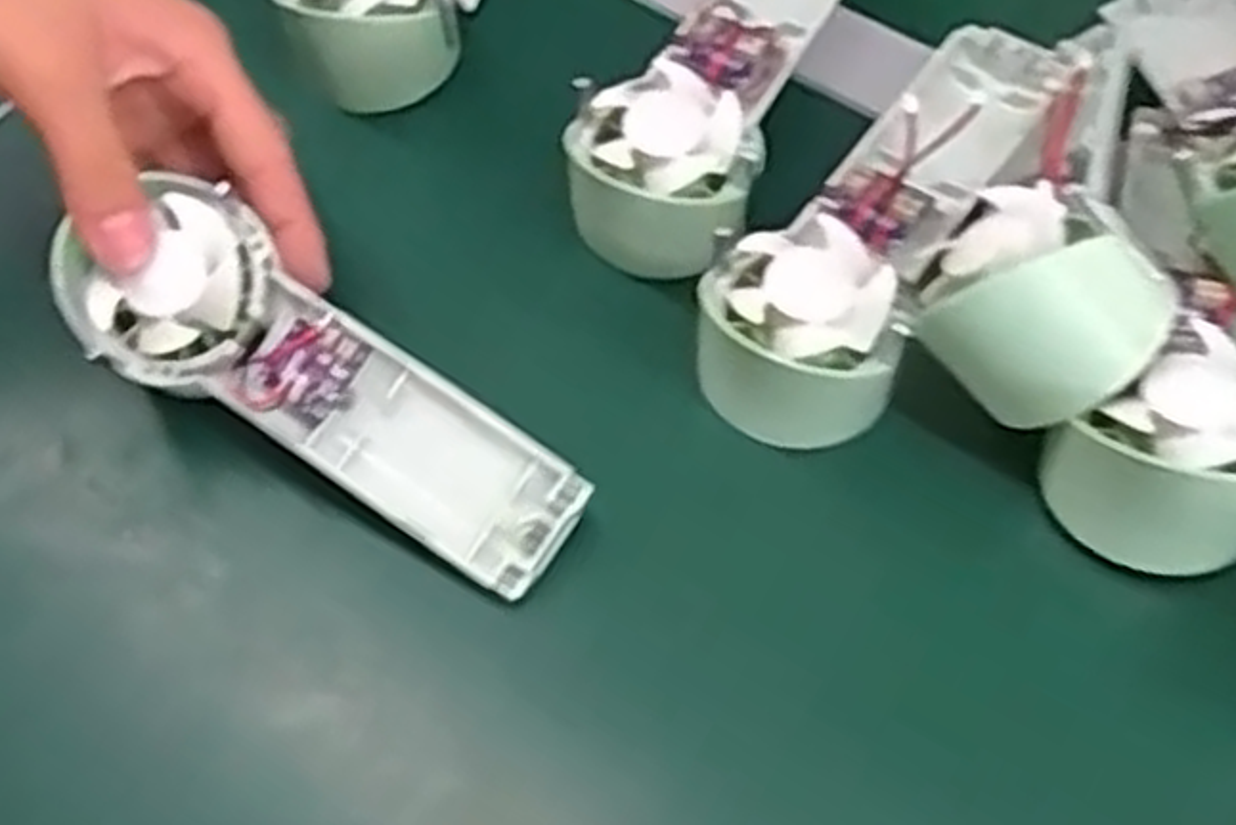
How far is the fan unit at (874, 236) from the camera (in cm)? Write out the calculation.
Opposite edges: (974, 26), (743, 433)
True span ≈ 15.5 cm
Apparent span = √((974 − 743)² + (433 − 26)²) = 468 px
Focal length ≈ 1340 px
Depth = focal length × true span / apparent span = 1340 × 15.5 / 468 = 44.4 cm
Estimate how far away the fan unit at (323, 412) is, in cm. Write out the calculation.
Opposite edges: (60, 221), (580, 523)
True span ≈ 18.4 cm
Apparent span = √((580 − 60)² + (523 − 221)²) = 601 px
Depth = focal length × true span / apparent span = 1340 × 18.4 / 601 = 41.0 cm
